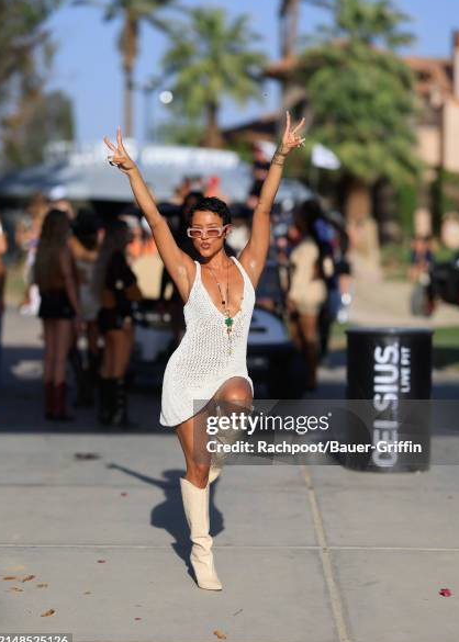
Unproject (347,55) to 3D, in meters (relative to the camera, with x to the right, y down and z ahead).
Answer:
(4.70, -10.58, 55.00)

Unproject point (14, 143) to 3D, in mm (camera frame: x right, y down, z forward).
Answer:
(-7260, -6016, 46713)

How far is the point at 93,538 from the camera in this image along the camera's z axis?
288 inches

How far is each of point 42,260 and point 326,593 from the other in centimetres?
557

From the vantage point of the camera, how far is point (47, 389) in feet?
37.7

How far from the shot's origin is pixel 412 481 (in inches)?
353

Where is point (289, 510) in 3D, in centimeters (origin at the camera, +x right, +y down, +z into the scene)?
(35, 111, 806)

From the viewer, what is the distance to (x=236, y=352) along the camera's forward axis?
242 inches

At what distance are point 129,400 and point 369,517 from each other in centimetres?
553

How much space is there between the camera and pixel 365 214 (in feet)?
187

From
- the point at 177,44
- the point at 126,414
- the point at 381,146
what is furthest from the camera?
the point at 177,44

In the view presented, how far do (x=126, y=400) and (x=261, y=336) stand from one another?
1.52 metres

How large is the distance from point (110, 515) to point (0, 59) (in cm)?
2753

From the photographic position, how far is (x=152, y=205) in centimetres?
612

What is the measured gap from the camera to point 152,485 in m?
8.84

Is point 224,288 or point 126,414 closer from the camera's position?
point 224,288

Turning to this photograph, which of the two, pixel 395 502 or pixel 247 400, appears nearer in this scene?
pixel 247 400

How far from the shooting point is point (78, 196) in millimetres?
39841

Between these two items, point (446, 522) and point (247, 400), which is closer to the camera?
point (247, 400)

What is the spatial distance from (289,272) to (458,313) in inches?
557

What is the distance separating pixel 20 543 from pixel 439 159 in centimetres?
6156

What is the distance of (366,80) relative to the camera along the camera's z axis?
54123 mm

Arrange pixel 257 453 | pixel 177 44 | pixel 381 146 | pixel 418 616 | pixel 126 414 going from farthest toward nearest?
1. pixel 177 44
2. pixel 381 146
3. pixel 126 414
4. pixel 257 453
5. pixel 418 616
